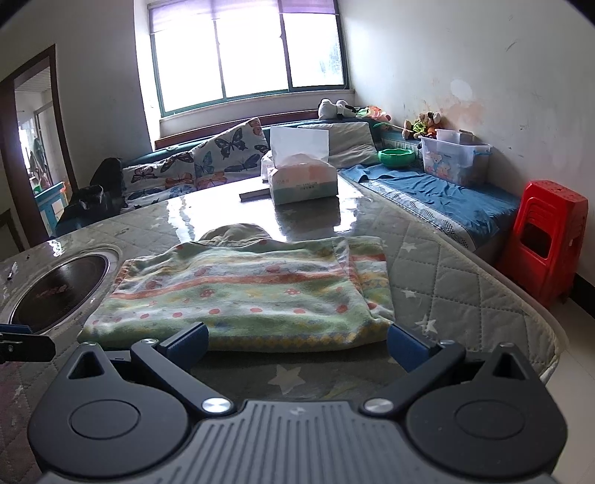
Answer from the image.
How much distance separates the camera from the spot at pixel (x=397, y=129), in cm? Approximately 201.6 centimetres.
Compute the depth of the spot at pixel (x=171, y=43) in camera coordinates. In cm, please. Roughly 203.1 centimetres from the viewpoint.
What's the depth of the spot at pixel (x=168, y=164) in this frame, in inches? About 70.3 inches.
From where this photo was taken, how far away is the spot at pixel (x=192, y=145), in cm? It's about 190.1 centimetres away.
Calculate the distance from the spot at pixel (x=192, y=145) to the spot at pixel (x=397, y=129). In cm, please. Around 165.7 centimetres.
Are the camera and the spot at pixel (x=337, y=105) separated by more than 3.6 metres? No.
